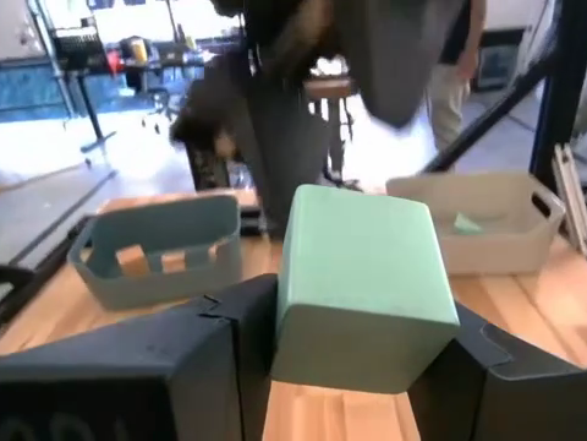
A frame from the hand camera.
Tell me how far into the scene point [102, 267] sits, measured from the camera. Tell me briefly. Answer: 52.8 cm or so.
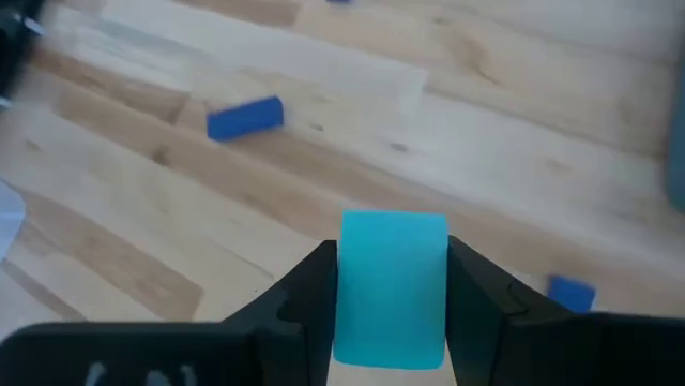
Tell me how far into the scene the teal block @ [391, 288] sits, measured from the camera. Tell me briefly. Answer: 9.3 cm or so.
